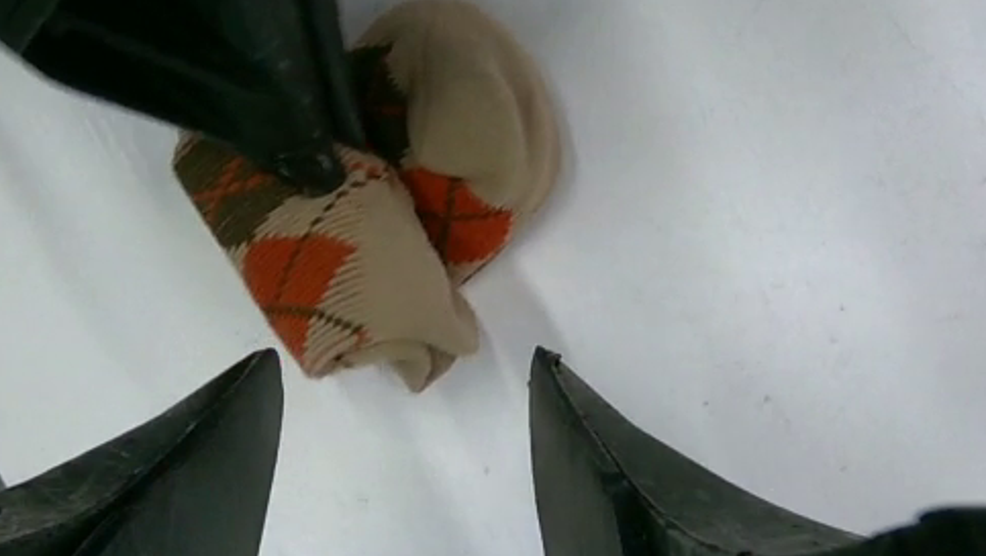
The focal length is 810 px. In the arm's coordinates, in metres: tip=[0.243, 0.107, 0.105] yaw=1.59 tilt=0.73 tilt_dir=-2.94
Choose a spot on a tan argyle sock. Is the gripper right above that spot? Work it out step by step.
Tan argyle sock: at (354, 272)
Where the gripper would land: (441, 321)
Error right in the image ≈ -0.022 m
Error up in the image ≈ 0.011 m
Image right, in the arm's axes = (cos(yaw), sin(yaw)) = (cos(1.59), sin(1.59)) = (-0.019, 1.000)
Image up, in the arm's axes = (-sin(yaw), cos(yaw)) = (-1.000, -0.019)
Move = error right × image right + error up × image up = -0.022 × (-0.019, 1.000) + 0.011 × (-1.000, -0.019) = (-0.011, -0.022) m
New position = tip + move = (0.243, 0.107) + (-0.011, -0.022) = (0.232, 0.085) m
Distance to move = √((-0.011)² + (-0.022)²) = 0.025 m
Lined up (within 0.02 m)? 0.025 ≥ 0.02, so no
